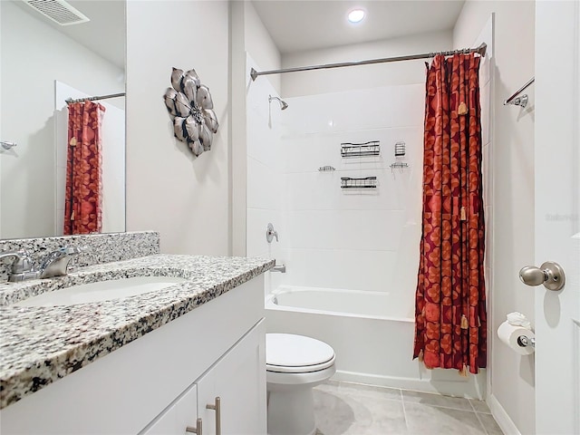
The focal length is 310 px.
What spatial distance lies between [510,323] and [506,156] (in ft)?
2.73

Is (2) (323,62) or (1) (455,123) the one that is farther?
(2) (323,62)

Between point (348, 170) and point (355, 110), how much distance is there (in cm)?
53

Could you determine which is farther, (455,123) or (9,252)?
(455,123)

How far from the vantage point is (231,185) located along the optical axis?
2.08 m

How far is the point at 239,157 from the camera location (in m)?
2.08

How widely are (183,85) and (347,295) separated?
6.71ft

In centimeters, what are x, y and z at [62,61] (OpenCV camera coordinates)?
(-70, -48, 96)

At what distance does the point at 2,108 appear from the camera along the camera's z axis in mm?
801

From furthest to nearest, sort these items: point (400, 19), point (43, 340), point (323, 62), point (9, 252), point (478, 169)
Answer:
point (323, 62) > point (400, 19) > point (478, 169) > point (9, 252) > point (43, 340)

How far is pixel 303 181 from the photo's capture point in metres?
2.88

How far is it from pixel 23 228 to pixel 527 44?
2.02m

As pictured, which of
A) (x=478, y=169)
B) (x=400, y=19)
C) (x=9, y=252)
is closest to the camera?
(x=9, y=252)

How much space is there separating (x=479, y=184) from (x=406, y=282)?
3.58 ft

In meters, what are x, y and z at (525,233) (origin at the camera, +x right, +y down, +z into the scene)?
(1.06, 0.07, 1.41)

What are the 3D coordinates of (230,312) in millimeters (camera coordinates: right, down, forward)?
(-155, 247, 813)

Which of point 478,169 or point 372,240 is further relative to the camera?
point 372,240

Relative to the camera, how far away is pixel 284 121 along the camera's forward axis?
2932 millimetres

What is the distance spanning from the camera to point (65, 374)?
1.19ft

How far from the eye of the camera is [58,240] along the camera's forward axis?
0.91m

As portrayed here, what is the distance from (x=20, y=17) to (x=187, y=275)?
32.9 inches

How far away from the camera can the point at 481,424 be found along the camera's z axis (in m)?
1.64

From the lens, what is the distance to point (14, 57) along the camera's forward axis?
2.70 feet
